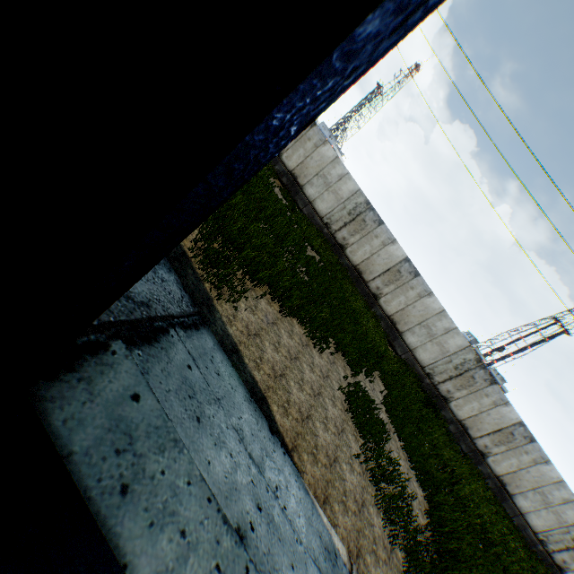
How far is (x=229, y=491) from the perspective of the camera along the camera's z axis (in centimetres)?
287

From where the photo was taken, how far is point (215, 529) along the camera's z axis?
2.48m

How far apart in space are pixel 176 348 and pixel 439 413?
645 inches

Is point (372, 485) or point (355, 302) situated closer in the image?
point (372, 485)

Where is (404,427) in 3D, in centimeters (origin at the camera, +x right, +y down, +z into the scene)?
(413, 492, 1005)

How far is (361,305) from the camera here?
15.1 metres

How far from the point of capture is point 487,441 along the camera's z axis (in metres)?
16.6

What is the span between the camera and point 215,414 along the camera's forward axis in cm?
349

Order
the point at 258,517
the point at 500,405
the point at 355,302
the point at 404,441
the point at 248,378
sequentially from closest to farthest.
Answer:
1. the point at 258,517
2. the point at 248,378
3. the point at 404,441
4. the point at 355,302
5. the point at 500,405

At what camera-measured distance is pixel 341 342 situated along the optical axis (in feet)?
32.0

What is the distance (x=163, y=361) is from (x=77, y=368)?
0.93m

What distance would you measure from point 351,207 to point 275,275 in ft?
36.5

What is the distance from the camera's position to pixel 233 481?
3027mm

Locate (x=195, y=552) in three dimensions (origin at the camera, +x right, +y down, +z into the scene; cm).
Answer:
(-72, 209, 225)

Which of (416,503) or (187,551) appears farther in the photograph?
(416,503)

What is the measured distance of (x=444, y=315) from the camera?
16.5 meters

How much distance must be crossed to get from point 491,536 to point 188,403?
1447 cm

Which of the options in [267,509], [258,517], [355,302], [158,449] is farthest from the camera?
[355,302]

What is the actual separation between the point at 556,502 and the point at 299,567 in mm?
21403

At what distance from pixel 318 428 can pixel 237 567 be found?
3.77m

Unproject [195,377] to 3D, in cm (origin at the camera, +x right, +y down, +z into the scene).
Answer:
(-114, 112, 357)

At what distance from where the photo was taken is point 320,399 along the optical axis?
6.77 meters

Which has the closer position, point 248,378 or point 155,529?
point 155,529
